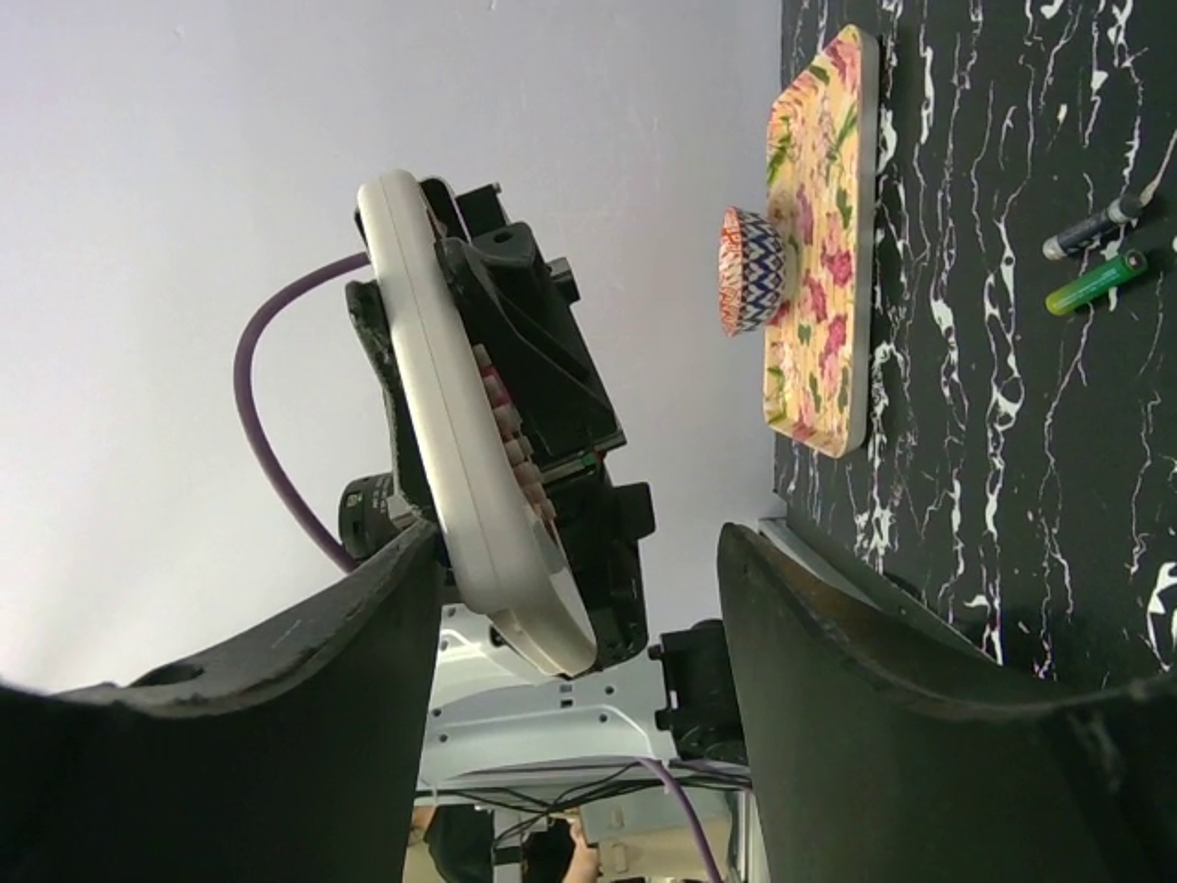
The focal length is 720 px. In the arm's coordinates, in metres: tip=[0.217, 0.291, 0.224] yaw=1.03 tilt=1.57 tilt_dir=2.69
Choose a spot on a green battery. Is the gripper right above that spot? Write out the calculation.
Green battery: at (1130, 265)
Going straight down, the gripper lands at: (587, 543)
Error right in the image ≈ -0.042 m (measured in the arm's xy plane; from this camera angle, the point appears right of the landing spot)
Error up in the image ≈ 0.134 m
Image right, in the arm's axes = (cos(yaw), sin(yaw)) = (cos(1.03), sin(1.03)) = (0.515, 0.857)
Image up, in the arm's axes = (-sin(yaw), cos(yaw)) = (-0.857, 0.515)
Move = error right × image right + error up × image up = -0.042 × (0.515, 0.857) + 0.134 × (-0.857, 0.515) = (-0.136, 0.033) m
Target = tip + move = (0.217, 0.291) + (-0.136, 0.033) = (0.081, 0.324) m
Distance to move = √((-0.136)² + 0.033²) = 0.140 m
Lined up (within 0.02 m)? 0.140 ≥ 0.02, so no
